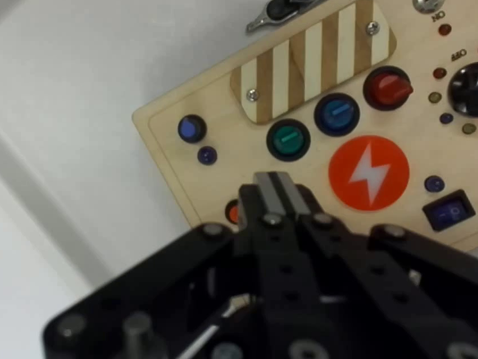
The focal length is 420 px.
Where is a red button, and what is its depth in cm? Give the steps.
Location: (390, 88)
Edges: (376, 76), (402, 102)
Size in pixels = sqrt((402 - 376)^2 + (102 - 76)^2) = 37 px
True size: about 1.8 cm
Depth = focal length * true size / size in pixels = 420 * 1.8 / 37 = 20.4 cm
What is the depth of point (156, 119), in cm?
23.0
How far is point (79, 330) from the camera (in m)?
0.083
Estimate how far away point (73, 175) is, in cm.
27.4
